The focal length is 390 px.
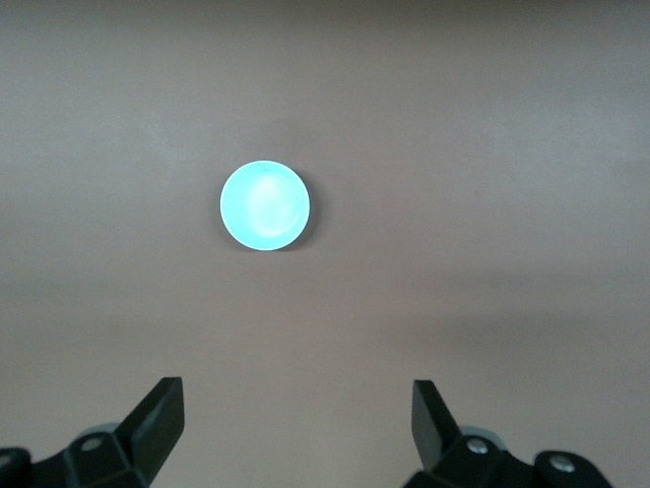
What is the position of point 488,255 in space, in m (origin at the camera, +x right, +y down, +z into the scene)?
(0.233, 0.015, 0.570)

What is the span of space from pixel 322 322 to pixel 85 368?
1.237ft

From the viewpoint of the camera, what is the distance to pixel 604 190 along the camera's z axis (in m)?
0.554

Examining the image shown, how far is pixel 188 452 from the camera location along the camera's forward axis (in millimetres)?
618

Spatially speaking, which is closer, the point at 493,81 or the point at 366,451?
the point at 493,81

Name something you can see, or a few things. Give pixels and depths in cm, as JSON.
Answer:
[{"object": "blue bowl", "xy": [265, 206], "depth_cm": 56.7}]

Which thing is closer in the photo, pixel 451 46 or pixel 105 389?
pixel 451 46

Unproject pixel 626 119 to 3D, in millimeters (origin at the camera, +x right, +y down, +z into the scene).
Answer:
(415, -175, 541)

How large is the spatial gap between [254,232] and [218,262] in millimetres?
74

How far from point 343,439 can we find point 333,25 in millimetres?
607

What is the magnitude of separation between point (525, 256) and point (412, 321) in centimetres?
18.9

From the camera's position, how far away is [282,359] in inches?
23.50

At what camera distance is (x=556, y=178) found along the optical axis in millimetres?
554

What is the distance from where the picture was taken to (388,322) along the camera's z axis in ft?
1.923

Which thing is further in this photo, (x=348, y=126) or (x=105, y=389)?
(x=105, y=389)

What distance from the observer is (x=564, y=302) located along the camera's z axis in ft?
1.889

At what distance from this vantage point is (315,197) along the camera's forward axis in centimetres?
56.6

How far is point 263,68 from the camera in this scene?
21.36 inches
